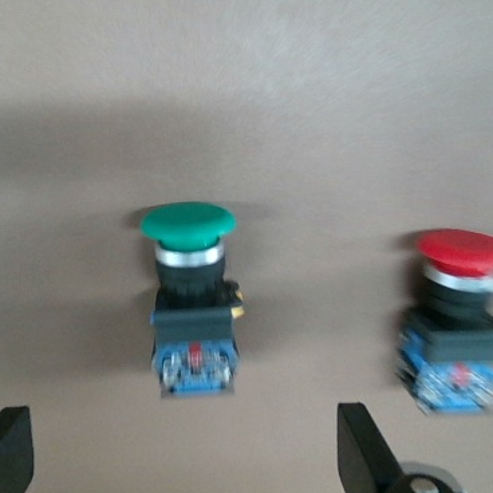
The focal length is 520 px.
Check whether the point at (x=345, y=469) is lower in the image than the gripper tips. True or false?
True.
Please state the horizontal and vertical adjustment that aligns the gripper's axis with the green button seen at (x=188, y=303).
The gripper should go 0.1 centimetres left and 2.1 centimetres up.
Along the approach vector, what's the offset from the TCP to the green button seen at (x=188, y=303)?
Close to 5.3 centimetres.
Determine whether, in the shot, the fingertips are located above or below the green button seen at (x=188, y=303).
The fingertips appear below the green button seen at (x=188, y=303) in the shot.
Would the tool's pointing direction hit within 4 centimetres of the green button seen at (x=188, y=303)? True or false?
true
